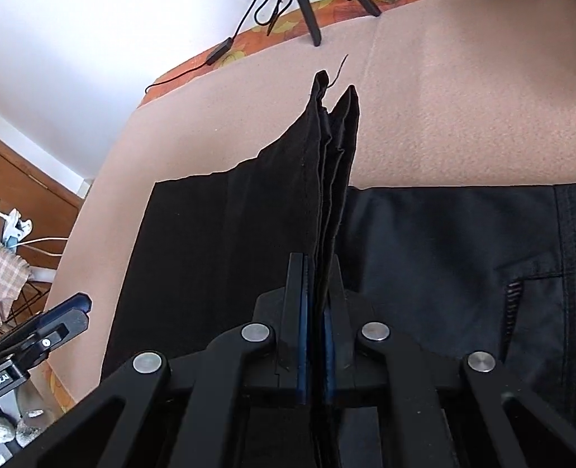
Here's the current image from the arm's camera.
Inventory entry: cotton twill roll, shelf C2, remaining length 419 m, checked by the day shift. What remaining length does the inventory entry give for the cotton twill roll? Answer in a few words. 419 m
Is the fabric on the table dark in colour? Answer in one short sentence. Yes, the fabric is dark.
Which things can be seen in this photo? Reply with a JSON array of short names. ["dark fabric", "tabletop", "gripper", "black cable"]
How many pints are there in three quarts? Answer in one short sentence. There are six pints in three quarts.
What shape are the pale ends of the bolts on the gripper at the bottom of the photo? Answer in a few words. Round
Can you estimate how far the pants at (500,266) is from the surface at (463,239)? Answer in a sentence. A straight line from the surface at (463,239) to the pants at (500,266) would be 27 millimeters long.
